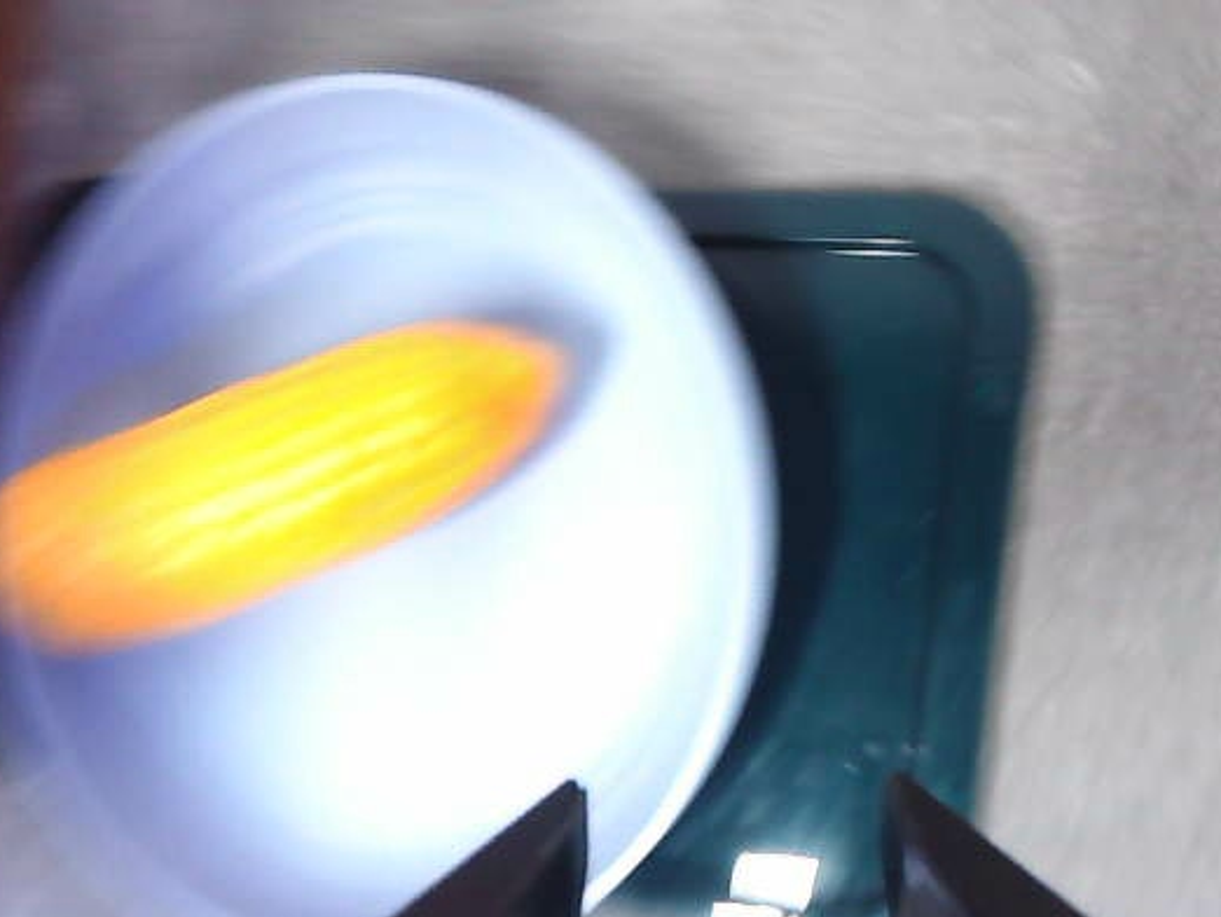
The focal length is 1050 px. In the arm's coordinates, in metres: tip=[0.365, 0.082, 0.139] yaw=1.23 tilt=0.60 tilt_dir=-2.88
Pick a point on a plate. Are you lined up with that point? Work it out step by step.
Plate: at (550, 679)
Going straight down, the gripper lands at: (910, 754)
Offset right in the picture: about -0.083 m
Offset up in the picture: about 0.014 m
Picture right, in the arm's axes = (cos(yaw), sin(yaw)) = (cos(1.23), sin(1.23)) = (0.334, 0.942)
Picture up, in the arm's axes = (-sin(yaw), cos(yaw)) = (-0.942, 0.334)
Move = offset right * picture right + offset up * picture up = -0.083 * (0.334, 0.942) + 0.014 * (-0.942, 0.334) = (-0.041, -0.074) m
New position = tip + move = (0.365, 0.082) + (-0.041, -0.074) = (0.324, 0.008) m
Distance to move = sqrt((-0.041)^2 + (-0.074)^2) = 0.085 m
Lined up (within 0.02 m)? 0.085 >= 0.02, so no
